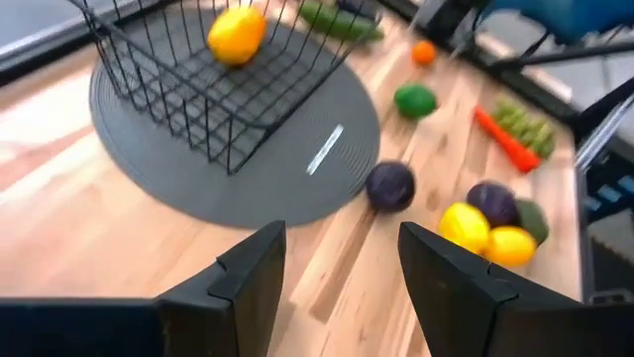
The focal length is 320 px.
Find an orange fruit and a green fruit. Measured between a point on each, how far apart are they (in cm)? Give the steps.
Orange fruit: at (423, 51), depth ~ 60.7 cm
Green fruit: at (414, 98), depth ~ 49.1 cm
Gap across the image ~ 13.2 cm
Depth gap = 60.7 - 49.1 = 11.6 cm
Total distance = sqrt(gap across the image**2 + depth gap**2) = sqrt(13.2**2 + 11.6**2) = 17.6 cm
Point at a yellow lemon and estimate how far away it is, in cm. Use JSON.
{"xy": [463, 227], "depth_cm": 38.7}
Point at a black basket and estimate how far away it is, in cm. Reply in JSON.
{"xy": [196, 107], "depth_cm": 38.9}
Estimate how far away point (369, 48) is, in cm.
58.7
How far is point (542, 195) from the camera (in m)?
0.54
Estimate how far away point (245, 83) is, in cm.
43.4
